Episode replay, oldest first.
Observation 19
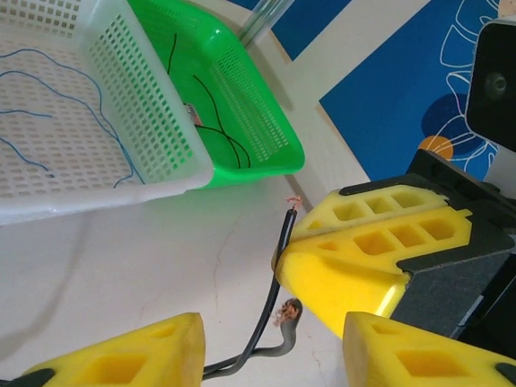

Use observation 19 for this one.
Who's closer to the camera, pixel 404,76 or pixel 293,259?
Pixel 293,259.
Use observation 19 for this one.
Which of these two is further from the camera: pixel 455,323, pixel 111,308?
Pixel 111,308.
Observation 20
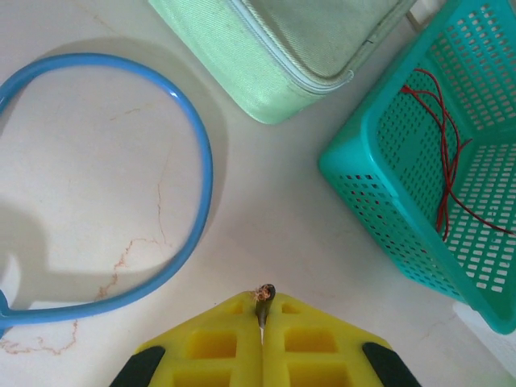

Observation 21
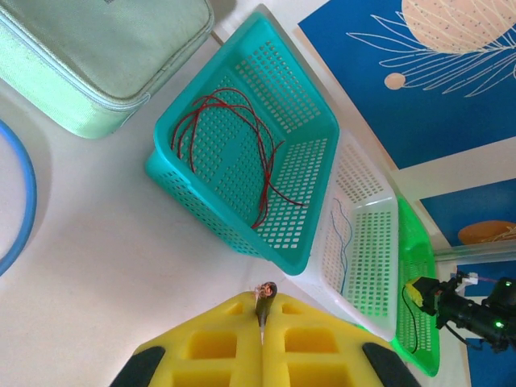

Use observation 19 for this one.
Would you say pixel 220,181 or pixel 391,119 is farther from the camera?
Pixel 391,119.
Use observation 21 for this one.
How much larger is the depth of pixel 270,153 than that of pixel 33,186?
29.7 centimetres.
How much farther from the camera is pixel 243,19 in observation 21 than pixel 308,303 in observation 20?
25.0 centimetres.
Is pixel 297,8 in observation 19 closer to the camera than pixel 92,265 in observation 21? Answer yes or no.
No.
